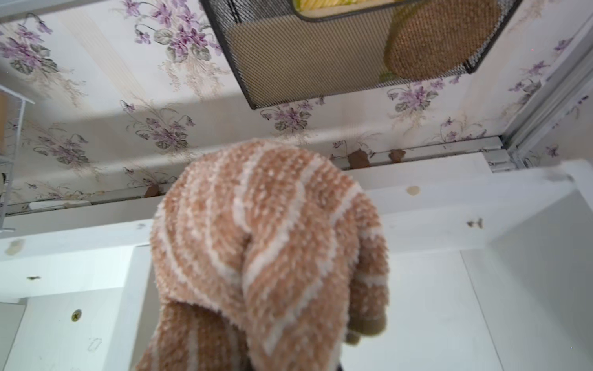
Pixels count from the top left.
1. Which has the lower depth value, the spot at [8, 6] or the spot at [130, 104]?
1: the spot at [8, 6]
2: the spot at [130, 104]
1
2. Compute the depth of the spot at [10, 258] in camera coordinates.
1: 126 mm
2: 670 mm
3: 220 mm
4: 384 mm
1
3. does the spot at [114, 158] sit closer to the lens than the spot at [3, 271] does
1: Yes
2: No
2
4. Compute the depth of the spot at [577, 233] in camera coordinates.
1: 166 mm
2: 82 mm
3: 235 mm
4: 117 mm
4
5. What is the depth value of the spot at [105, 233]?
1: 28 mm
2: 59 mm
3: 125 mm
4: 13 mm
3
6. How distant is the spot at [130, 104] from the spot at [3, 271]?
1: 340 mm
2: 569 mm
1
7. Please determine how far apart the spot at [10, 258] and the spot at [114, 158] are.
1: 896 mm
2: 122 mm
3: 460 mm
4: 237 mm
3
